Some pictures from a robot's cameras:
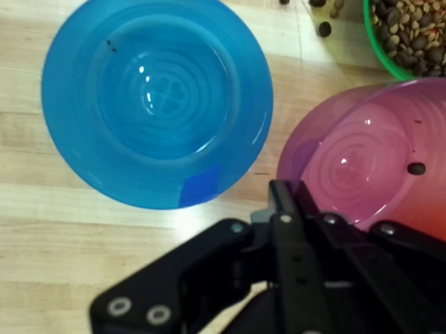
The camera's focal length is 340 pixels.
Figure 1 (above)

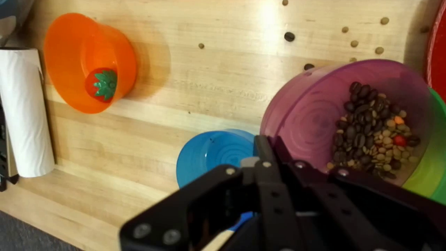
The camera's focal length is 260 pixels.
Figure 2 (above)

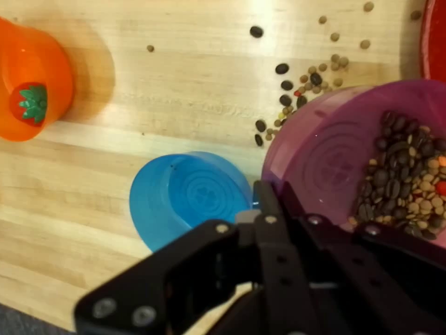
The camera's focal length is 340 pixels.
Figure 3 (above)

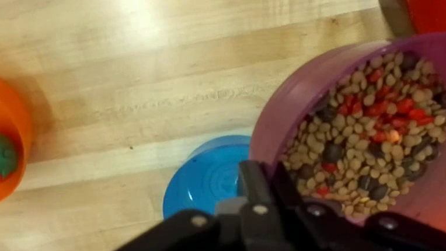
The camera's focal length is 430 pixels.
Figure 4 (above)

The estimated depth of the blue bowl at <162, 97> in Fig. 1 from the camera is 8.7 inches.
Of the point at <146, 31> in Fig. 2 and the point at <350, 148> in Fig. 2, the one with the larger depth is the point at <146, 31> in Fig. 2.
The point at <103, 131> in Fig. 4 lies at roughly 14.2 inches from the camera.
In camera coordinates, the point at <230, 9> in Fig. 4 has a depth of 12.9 inches.
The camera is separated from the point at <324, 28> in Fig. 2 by 9.5 inches.
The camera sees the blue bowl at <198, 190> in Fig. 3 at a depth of 13.3 inches.
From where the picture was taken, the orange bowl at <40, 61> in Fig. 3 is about 11.7 inches away.
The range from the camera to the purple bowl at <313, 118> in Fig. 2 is 7.9 inches.
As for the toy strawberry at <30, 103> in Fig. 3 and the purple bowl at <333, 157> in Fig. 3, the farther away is the toy strawberry.
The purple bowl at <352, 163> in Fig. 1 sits 7.8 inches from the camera.
